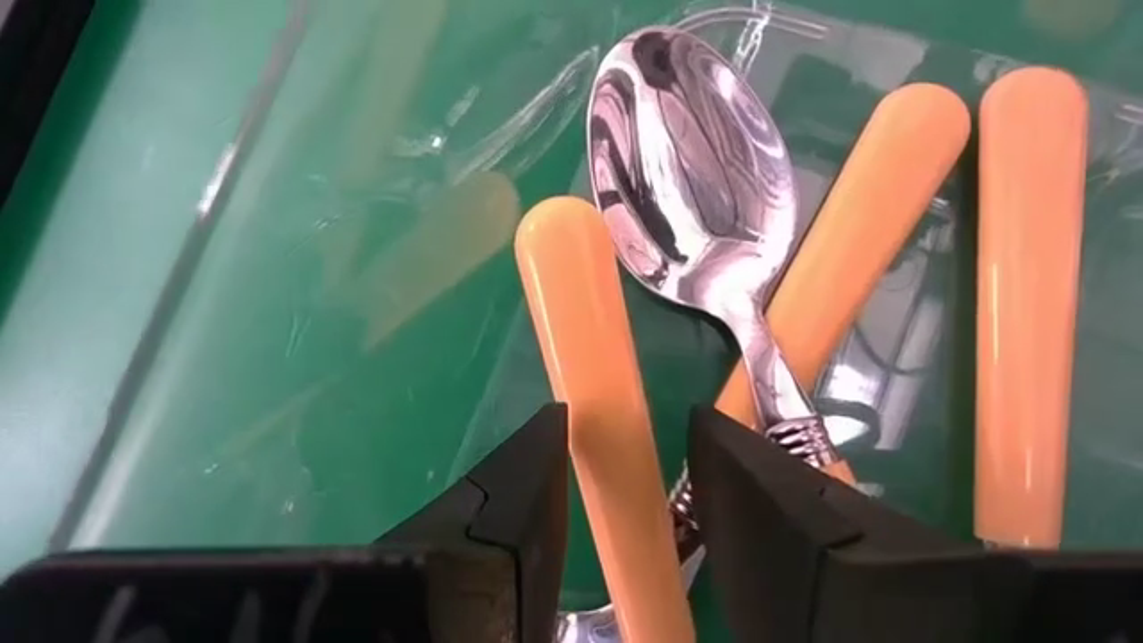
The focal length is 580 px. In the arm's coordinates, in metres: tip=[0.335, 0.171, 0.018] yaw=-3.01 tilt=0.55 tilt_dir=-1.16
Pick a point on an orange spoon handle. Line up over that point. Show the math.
Orange spoon handle: pixel (590, 358)
Going straight down, the gripper lands at: (632, 428)
Offset right in the picture ≈ -0.007 m
Offset up in the picture ≈ 0.014 m
Picture right, in the arm's axes = (cos(yaw), sin(yaw)) = (cos(-3.01), sin(-3.01)) = (-0.991, -0.131)
Picture up, in the arm's axes = (-sin(yaw), cos(yaw)) = (0.131, -0.991)
Move = offset right × picture right + offset up × picture up = -0.007 × (-0.991, -0.131) + 0.014 × (0.131, -0.991) = (0.009, -0.013) m
New position = tip + move = (0.335, 0.171) + (0.009, -0.013) = (0.344, 0.158) m
Distance to move = √(0.009² + (-0.013)²) = 0.016 m
Lined up before moving (within 0.02 m)? 0.016 < 0.02, so yes
